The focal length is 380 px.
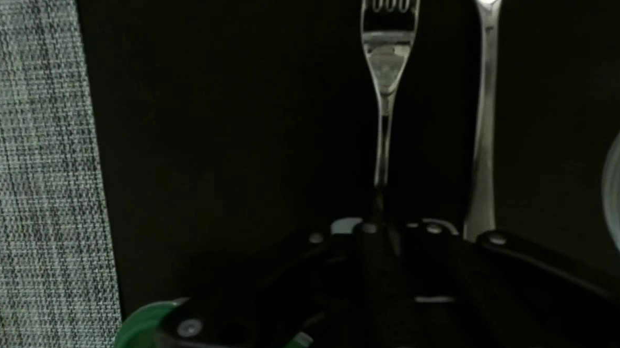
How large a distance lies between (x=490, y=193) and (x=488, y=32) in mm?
67

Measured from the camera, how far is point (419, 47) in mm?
157

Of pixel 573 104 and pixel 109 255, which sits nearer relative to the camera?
pixel 573 104

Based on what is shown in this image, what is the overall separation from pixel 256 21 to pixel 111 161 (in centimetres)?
9.2

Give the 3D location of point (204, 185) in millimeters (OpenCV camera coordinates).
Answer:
(-49, 5, 177)

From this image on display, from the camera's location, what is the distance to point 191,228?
0.181 meters

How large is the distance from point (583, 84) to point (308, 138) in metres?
0.113

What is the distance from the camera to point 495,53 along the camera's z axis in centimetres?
15.3

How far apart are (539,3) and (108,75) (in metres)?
0.181

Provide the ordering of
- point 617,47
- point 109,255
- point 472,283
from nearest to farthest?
1. point 472,283
2. point 617,47
3. point 109,255

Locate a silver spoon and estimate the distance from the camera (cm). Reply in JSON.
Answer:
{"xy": [487, 114], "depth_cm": 15.9}

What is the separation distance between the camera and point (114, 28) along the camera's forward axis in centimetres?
16.5

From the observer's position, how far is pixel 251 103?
16.7 centimetres

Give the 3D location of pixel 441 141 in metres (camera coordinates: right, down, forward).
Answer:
(0.056, -0.014, 0.164)

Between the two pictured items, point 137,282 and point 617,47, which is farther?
point 137,282

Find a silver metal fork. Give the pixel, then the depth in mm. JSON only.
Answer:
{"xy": [388, 67], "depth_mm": 156}

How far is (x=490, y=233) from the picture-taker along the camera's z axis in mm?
124

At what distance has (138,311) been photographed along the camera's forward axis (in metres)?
0.157

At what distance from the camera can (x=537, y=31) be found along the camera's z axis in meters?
0.152
